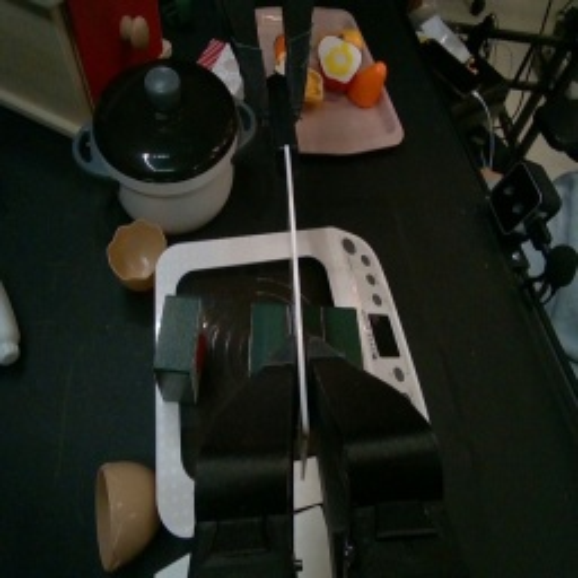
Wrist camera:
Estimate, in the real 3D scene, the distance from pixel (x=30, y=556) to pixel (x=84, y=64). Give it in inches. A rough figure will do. 12 inches
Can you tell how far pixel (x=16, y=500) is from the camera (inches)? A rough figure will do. 9 inches
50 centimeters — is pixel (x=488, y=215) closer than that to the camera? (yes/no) yes
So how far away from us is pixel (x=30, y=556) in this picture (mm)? 208 millimeters
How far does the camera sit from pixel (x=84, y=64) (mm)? 320 millimeters
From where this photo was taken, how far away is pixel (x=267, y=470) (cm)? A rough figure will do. 7 centimeters
